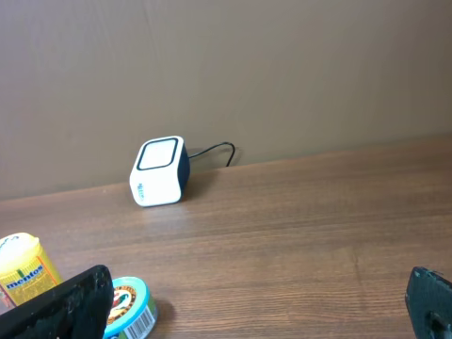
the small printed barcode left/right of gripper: left
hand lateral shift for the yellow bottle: left 255 mm
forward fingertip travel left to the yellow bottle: 170 mm
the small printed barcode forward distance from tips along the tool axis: 132 mm
